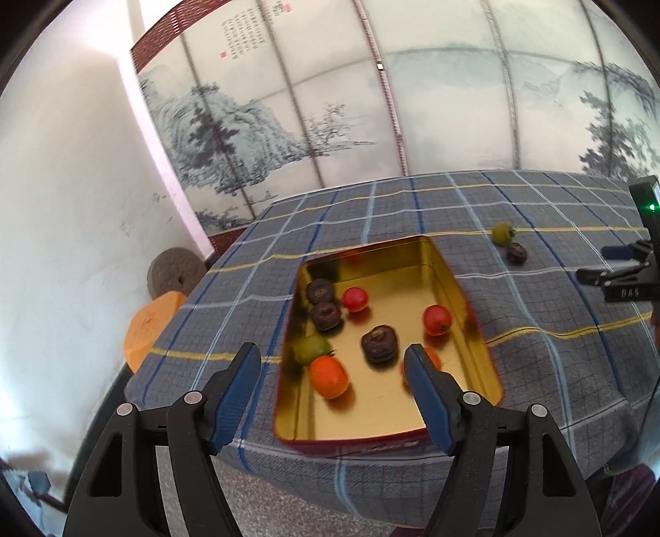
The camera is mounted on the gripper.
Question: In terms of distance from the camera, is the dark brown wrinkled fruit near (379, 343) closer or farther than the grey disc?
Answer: Closer

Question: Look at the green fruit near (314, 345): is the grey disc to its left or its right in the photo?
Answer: Left

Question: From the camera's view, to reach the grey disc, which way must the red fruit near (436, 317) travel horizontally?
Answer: Left

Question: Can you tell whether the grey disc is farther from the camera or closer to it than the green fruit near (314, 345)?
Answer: Farther

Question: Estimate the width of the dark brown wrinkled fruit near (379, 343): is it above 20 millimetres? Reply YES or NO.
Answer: YES

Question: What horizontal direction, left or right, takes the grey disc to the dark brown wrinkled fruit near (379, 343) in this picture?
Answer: Right

